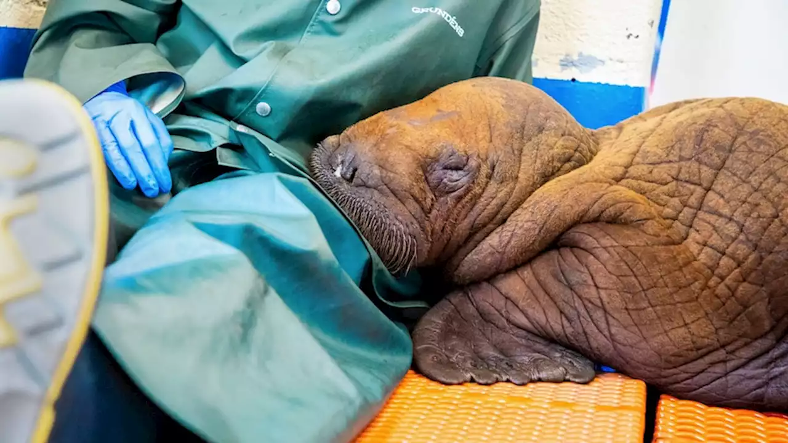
### is the blue latex glove thinner than 20 centimetres across
Write 1 for yes and 0 for no.
1

### What depth would a depth sensor at the camera report for the blue latex glove? Give it in centimetres. No need to be exact. Write numbers in words.
One hundred forty centimetres.

